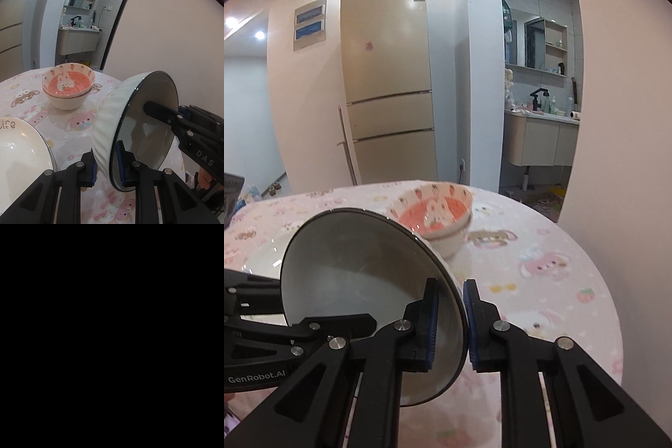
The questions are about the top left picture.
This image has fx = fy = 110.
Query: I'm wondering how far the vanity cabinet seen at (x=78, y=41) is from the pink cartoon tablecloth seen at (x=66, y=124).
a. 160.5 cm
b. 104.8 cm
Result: a
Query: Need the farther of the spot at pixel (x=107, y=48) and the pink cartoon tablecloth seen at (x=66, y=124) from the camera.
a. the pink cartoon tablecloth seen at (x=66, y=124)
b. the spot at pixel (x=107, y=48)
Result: b
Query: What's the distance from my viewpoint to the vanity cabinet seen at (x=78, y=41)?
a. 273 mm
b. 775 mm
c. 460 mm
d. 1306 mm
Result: d
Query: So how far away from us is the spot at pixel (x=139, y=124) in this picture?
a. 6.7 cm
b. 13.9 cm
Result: b
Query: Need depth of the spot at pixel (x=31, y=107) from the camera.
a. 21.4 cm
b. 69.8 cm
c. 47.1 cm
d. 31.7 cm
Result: a
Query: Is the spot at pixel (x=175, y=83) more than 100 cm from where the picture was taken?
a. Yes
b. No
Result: b
